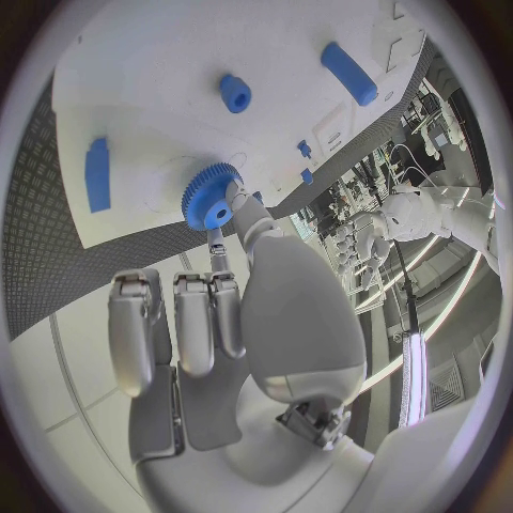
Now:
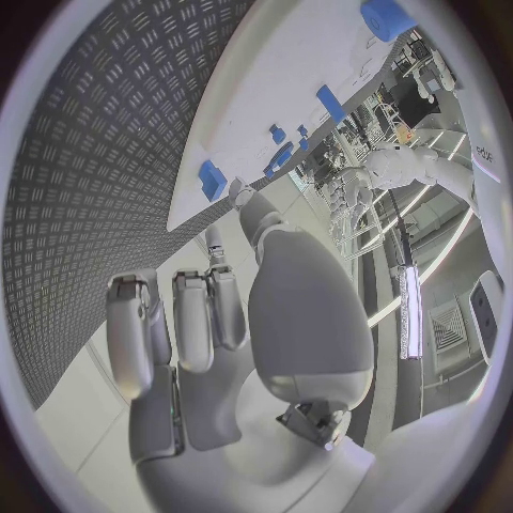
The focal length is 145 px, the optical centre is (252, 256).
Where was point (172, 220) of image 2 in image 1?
[89, 224]
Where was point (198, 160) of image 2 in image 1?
[89, 121]
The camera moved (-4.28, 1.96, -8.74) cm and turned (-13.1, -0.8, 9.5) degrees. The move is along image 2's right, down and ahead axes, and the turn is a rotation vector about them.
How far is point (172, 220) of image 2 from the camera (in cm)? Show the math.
In image 1: (89, 224)
Lens distortion: too large to triangulate
Depth ~ 15.8 cm
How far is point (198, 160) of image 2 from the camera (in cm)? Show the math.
In image 1: (89, 121)
Lens distortion: too large to triangulate
Depth ~ 10.7 cm
